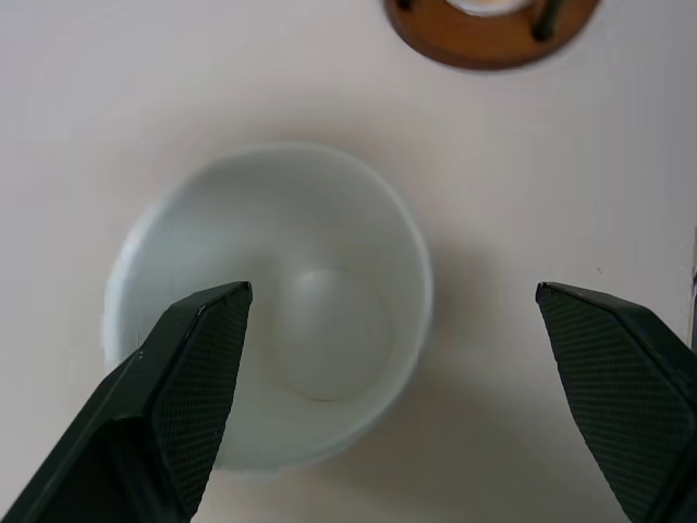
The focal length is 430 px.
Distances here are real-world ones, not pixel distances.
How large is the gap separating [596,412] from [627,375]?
0.52 inches

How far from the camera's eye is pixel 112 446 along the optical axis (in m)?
0.058

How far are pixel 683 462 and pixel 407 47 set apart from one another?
200mm

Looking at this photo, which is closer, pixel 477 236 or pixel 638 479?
pixel 638 479

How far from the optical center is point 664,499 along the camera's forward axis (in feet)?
0.208

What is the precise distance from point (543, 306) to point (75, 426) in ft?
0.313

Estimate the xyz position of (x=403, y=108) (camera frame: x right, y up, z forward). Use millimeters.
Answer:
(26, 72, 200)

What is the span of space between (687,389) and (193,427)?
7.5 cm

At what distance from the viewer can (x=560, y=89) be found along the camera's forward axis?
192 millimetres

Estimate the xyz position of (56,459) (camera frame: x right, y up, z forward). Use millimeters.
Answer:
(-37, -25, 54)

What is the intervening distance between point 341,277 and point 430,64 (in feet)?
0.370

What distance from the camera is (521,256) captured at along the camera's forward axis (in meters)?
0.176

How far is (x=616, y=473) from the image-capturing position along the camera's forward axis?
7.5cm

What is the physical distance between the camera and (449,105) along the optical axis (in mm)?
198

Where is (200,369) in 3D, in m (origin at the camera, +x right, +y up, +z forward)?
(-0.025, -0.018, 0.073)

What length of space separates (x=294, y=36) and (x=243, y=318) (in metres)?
0.176

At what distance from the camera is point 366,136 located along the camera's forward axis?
7.84 inches

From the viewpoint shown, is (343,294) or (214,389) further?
(343,294)

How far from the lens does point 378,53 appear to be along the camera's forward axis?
20.7 centimetres

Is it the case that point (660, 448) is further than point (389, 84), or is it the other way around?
point (389, 84)

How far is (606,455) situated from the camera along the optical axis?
78 millimetres
